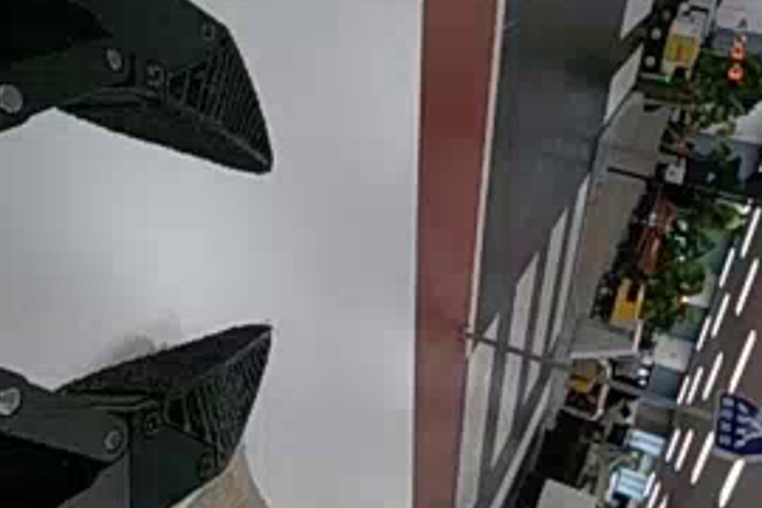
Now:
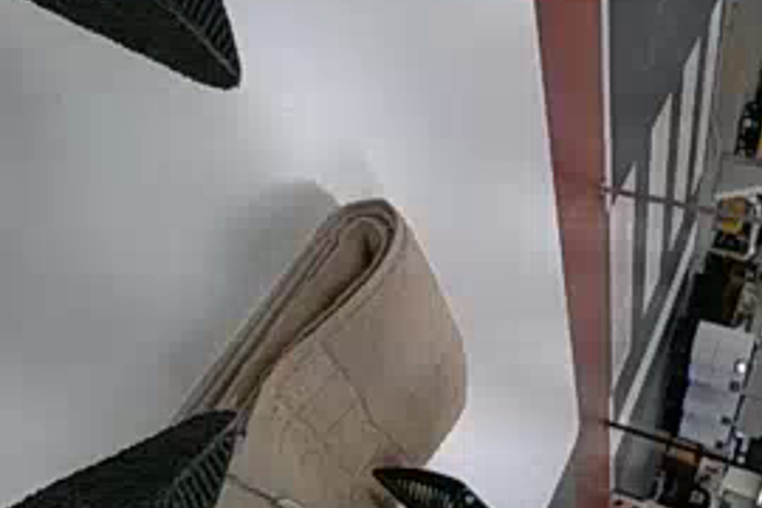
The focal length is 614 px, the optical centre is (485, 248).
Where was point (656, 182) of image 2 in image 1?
[516, 334]
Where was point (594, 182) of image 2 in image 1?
[457, 325]
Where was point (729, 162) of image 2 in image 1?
[585, 324]
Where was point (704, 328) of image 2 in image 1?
[550, 487]
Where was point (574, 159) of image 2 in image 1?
[441, 301]
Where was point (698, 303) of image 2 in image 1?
[546, 460]
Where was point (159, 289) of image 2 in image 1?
[10, 350]
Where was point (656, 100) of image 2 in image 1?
[524, 259]
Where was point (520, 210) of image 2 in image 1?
[380, 334]
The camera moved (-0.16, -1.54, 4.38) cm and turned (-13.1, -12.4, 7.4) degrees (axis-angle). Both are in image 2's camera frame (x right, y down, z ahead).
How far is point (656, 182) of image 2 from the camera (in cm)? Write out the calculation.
Same point in image 1: (516, 334)
Lens distortion: small
Corrected for the turn = (516, 334) rotated by (13.1, 12.4, -7.4) degrees = (655, 180)
Parallax in y = 180 - 182 = -2 px, too small to triangulate
Depth by eye ~ 493.0 cm
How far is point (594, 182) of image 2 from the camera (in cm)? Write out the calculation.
Same point in image 1: (457, 325)
Lens distortion: small
Corrected for the turn = (457, 325) rotated by (13.1, 12.4, -7.4) degrees = (592, 178)
Parallax in y = 178 - 182 = -4 px, too small to triangulate
Depth by eye ~ 353.2 cm
